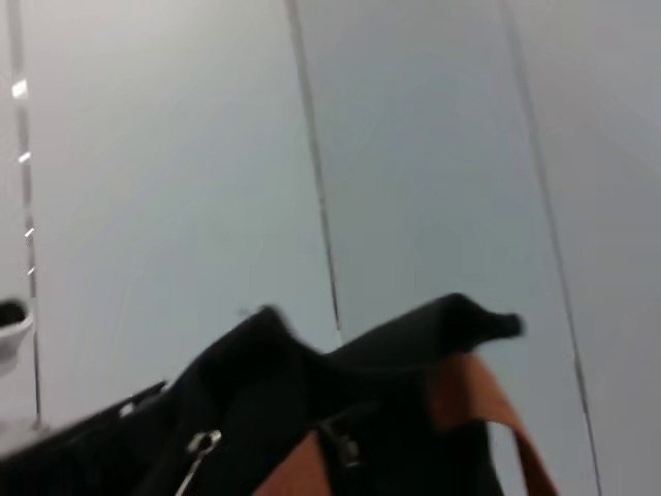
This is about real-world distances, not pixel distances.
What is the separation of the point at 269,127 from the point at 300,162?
0.199 ft

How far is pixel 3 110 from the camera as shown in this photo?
69.3 cm

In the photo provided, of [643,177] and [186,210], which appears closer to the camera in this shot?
[643,177]

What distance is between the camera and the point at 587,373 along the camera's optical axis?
563mm

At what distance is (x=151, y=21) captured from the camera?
0.79 metres

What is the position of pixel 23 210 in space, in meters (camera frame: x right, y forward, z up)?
(-0.340, 0.684, 0.042)

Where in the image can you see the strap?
(464, 399)

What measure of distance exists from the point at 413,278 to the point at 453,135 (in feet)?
0.54

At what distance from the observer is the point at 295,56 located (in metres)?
0.86

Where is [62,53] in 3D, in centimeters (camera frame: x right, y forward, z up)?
(-31.8, 73.2, 22.7)

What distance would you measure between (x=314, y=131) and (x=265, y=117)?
0.218 ft

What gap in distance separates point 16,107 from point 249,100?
272 millimetres

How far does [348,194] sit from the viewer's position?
2.590 feet

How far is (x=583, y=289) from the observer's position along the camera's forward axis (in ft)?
1.86

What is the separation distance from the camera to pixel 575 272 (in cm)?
57.3

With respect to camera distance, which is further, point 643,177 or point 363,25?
point 363,25

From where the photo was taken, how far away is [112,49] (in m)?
0.76
